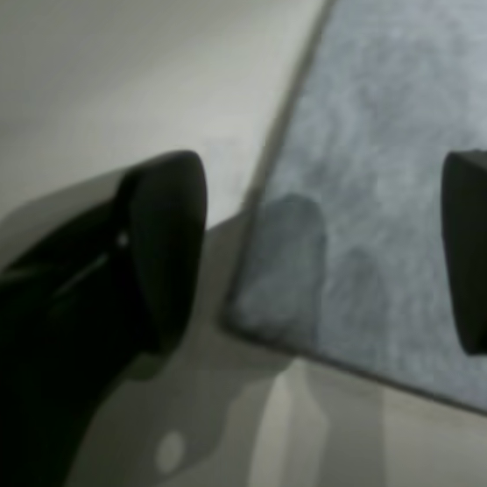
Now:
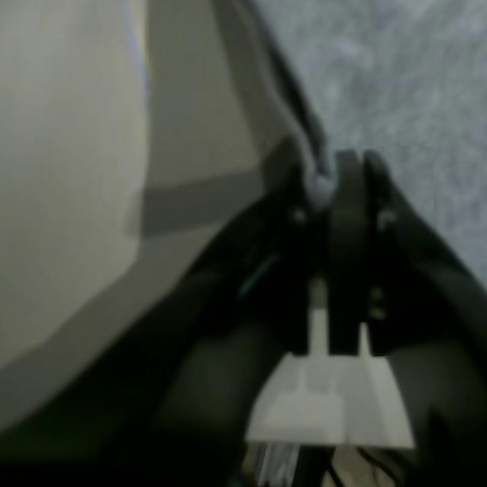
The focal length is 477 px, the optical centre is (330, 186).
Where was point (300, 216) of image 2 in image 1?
on the gripper
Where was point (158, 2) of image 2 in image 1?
[274, 142]
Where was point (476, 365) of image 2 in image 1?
on the gripper
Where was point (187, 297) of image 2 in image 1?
on the gripper
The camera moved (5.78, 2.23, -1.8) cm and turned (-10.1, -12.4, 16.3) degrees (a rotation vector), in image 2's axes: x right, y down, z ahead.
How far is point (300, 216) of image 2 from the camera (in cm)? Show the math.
Match in image 1: it moves with the camera, so can't triangulate
Estimated depth ≈ 9.5 cm
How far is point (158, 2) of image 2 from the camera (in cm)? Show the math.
Match in image 1: (274, 142)
Lens distortion: small
With the camera's turn undone = (274, 142) rotated by (10.1, 12.4, -16.3) degrees = (354, 60)
Shift in x = 354 - 158 = 196 px
Pixels from centre = 354 - 330 = 24 px
Depth = (focal length · move right - pixels from centre · move ahead) / shift = (477 · 5.78 - 24 · (-1.8)) / 196 = (2757.06 - (-43.2)) / 196 = 2800.26 / 196 = 14.3 cm
